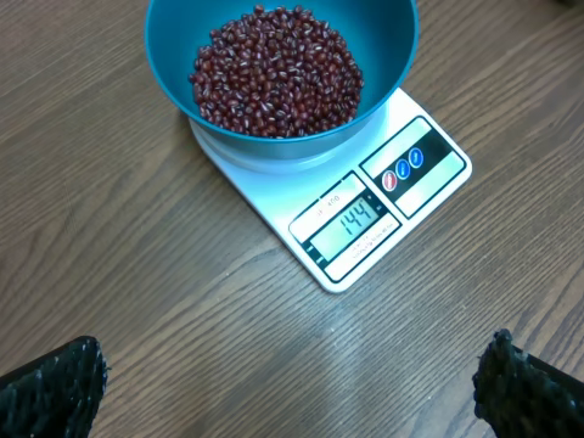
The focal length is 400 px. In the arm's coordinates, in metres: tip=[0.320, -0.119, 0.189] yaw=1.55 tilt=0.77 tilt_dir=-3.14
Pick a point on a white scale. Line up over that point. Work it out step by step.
White scale: pixel (444, 170)
Spot straight below the gripper: (302, 353)
Offset right in the image ≈ 0.107 m
Offset up in the image ≈ 0.133 m
Image right, in the arm's axes = (cos(yaw), sin(yaw)) = (cos(1.55), sin(1.55)) = (0.021, 1.000)
Image up, in the arm's axes = (-sin(yaw), cos(yaw)) = (-1.000, 0.021)
Move = offset right * image right + offset up * image up = 0.107 * (0.021, 1.000) + 0.133 * (-1.000, 0.021) = (-0.131, 0.110) m
Target = tip + move = (0.320, -0.119) + (-0.131, 0.110) = (0.189, -0.009) m
Distance to move = sqrt((-0.131)^2 + 0.110^2) = 0.171 m
Lined up before the move (within 0.02 m)? 0.171 >= 0.02, so no
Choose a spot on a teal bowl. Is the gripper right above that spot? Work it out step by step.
Teal bowl: pixel (396, 35)
Spot straight below the gripper: (302, 353)
Offset right in the image ≈ 0.060 m
Offset up in the image ≈ 0.200 m
Image right, in the arm's axes = (cos(yaw), sin(yaw)) = (cos(1.55), sin(1.55)) = (0.021, 1.000)
Image up, in the arm's axes = (-sin(yaw), cos(yaw)) = (-1.000, 0.021)
Move = offset right * image right + offset up * image up = 0.060 * (0.021, 1.000) + 0.200 * (-1.000, 0.021) = (-0.199, 0.064) m
Target = tip + move = (0.320, -0.119) + (-0.199, 0.064) = (0.121, -0.055) m
Distance to move = sqrt((-0.199)^2 + 0.064^2) = 0.209 m
Lined up (within 0.02 m)? 0.209 >= 0.02, so no
